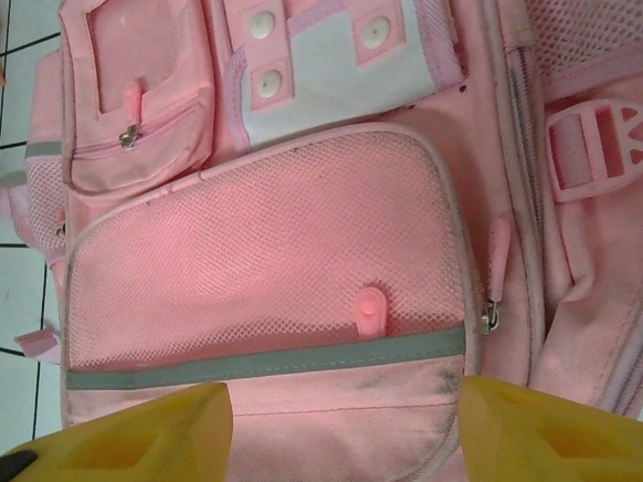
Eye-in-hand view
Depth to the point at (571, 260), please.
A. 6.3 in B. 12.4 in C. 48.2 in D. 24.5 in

A.

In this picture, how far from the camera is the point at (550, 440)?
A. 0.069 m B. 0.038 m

A.

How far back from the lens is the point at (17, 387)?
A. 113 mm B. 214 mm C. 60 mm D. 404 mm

D.

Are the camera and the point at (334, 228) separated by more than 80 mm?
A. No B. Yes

B.

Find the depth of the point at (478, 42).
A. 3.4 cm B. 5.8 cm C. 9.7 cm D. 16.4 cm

D.

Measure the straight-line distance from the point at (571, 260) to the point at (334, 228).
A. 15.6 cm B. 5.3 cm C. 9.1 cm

C.

